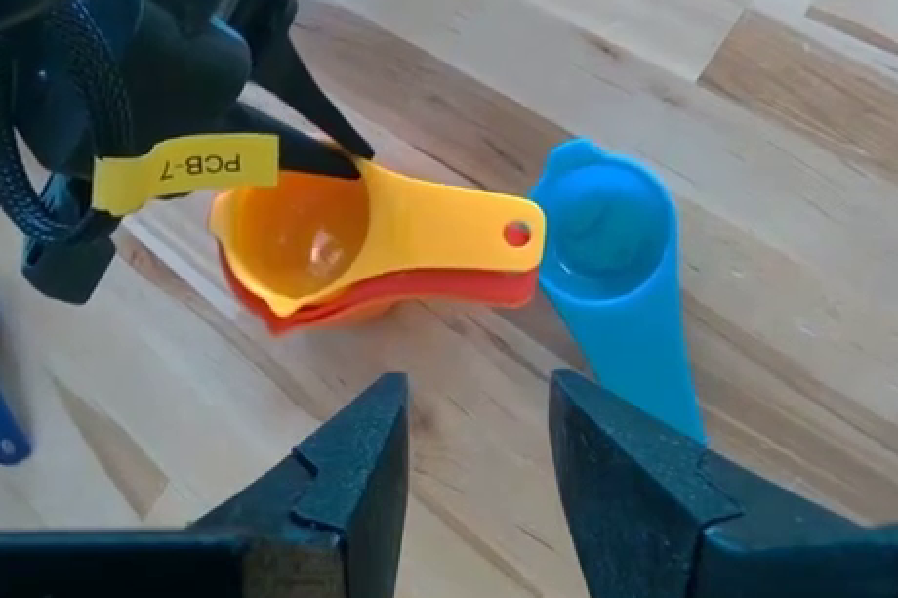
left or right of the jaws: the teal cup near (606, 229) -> right
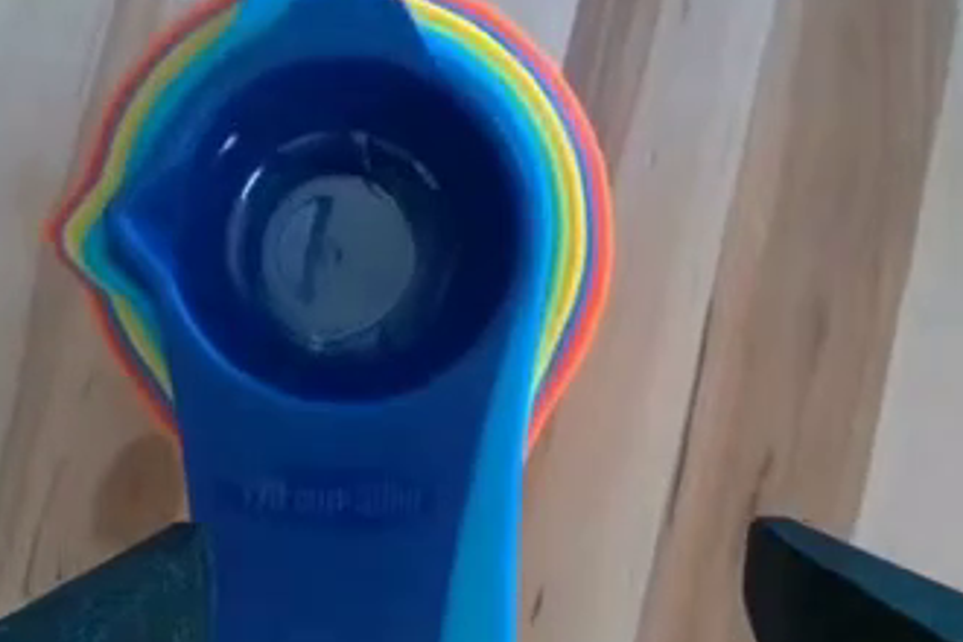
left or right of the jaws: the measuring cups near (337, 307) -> left
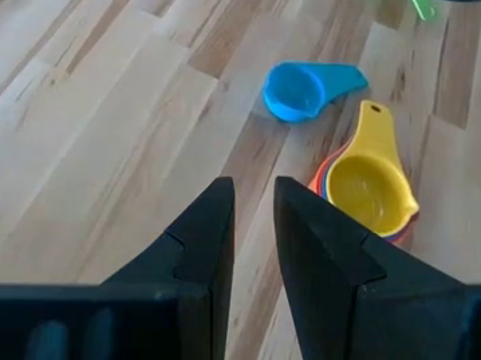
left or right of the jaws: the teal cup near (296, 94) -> right
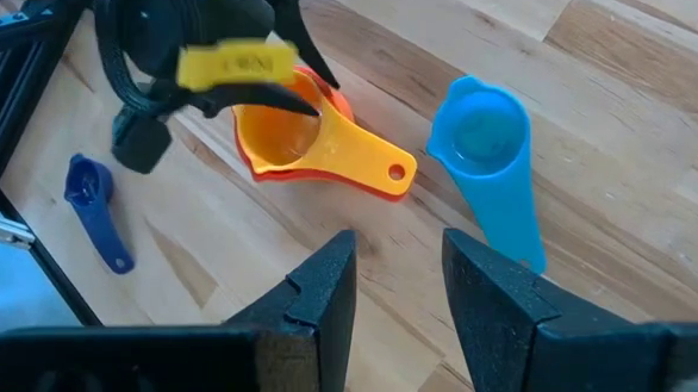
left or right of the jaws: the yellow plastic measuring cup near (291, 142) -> left
